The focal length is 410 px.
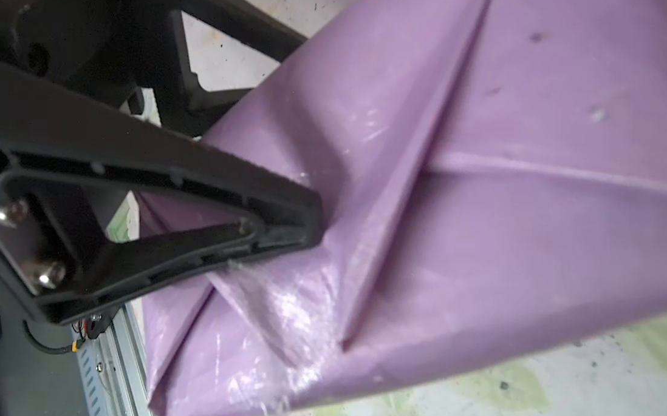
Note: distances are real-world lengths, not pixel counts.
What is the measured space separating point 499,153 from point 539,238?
0.046 feet

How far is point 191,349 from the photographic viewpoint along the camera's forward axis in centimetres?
11.5

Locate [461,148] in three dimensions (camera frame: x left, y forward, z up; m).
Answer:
(-0.022, 0.077, 0.010)

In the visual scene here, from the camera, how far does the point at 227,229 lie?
0.097 meters

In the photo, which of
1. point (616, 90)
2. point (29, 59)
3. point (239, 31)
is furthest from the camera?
point (239, 31)

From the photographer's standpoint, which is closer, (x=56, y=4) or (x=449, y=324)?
(x=449, y=324)

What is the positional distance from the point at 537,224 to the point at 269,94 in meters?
0.068

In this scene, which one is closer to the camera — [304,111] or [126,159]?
[126,159]

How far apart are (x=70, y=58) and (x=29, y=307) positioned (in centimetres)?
6.4

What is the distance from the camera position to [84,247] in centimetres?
9.6

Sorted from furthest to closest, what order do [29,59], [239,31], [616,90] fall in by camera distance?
[239,31] → [29,59] → [616,90]

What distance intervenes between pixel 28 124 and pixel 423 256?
7.8cm

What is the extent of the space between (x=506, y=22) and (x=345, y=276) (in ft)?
0.170

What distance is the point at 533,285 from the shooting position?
0.070 metres

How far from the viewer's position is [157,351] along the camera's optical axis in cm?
11.7

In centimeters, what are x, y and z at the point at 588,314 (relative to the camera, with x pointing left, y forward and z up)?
(-3.7, 6.7, -1.5)

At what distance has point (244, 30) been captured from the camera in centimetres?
12.8

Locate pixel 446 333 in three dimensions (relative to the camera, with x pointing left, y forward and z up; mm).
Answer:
(-19, 77, -21)

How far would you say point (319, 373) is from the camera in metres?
0.089

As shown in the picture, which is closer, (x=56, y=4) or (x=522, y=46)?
(x=522, y=46)

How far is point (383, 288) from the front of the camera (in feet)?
0.274

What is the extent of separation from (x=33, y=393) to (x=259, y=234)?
618 millimetres

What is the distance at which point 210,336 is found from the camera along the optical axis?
0.364 feet
